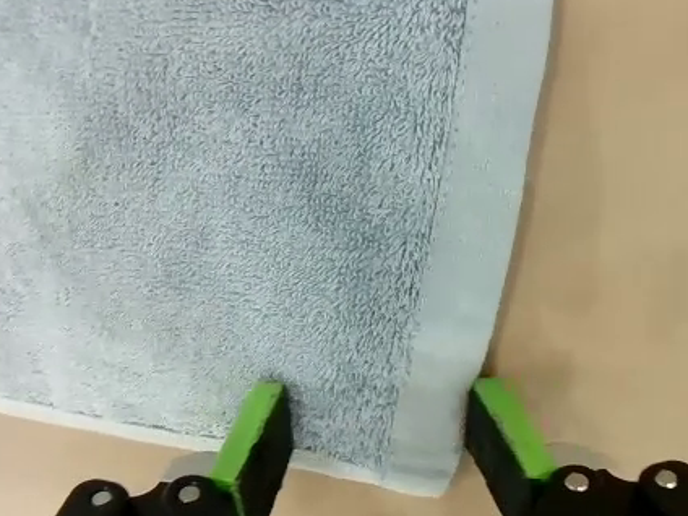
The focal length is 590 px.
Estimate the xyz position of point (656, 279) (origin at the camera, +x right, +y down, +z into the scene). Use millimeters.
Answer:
(78, 6, 134)

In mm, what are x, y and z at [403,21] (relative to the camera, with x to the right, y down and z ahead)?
(12, -51, 120)

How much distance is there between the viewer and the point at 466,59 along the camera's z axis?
121 mm

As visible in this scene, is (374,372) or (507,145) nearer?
(507,145)

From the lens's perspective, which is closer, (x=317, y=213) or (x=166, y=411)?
(x=317, y=213)

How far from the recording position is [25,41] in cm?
12.7

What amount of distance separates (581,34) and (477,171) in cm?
4.0

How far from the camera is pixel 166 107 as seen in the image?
0.130 m

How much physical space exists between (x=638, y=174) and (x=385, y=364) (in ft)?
0.255

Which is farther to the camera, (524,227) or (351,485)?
(351,485)

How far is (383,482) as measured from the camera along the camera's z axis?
0.521ft

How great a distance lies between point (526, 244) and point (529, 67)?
4.1 centimetres

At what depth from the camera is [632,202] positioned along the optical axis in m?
0.128

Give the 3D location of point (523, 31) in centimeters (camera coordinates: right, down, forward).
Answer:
(3.9, -5.0, 11.8)

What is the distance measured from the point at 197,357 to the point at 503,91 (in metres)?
0.101

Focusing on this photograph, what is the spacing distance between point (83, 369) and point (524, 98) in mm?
136

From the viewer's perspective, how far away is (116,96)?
0.427ft

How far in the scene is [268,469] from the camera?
12.6cm

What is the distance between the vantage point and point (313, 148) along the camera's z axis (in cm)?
13.1

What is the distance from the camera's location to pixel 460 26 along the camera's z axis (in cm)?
11.9

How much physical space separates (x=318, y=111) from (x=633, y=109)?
0.073 m
